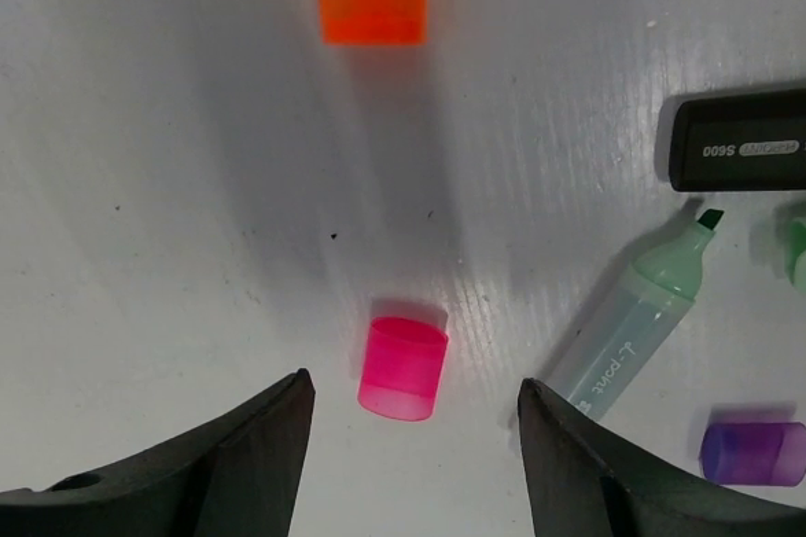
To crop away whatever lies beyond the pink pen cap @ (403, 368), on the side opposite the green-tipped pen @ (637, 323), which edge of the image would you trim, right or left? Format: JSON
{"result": "left"}
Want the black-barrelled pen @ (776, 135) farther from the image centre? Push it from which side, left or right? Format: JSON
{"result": "left"}
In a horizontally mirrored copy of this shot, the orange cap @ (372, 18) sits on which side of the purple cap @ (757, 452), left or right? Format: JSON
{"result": "right"}
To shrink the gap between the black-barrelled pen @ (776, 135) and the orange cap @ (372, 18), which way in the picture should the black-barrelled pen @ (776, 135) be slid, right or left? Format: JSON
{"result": "left"}
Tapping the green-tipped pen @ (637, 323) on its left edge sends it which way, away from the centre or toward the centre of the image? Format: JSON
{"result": "away from the centre"}
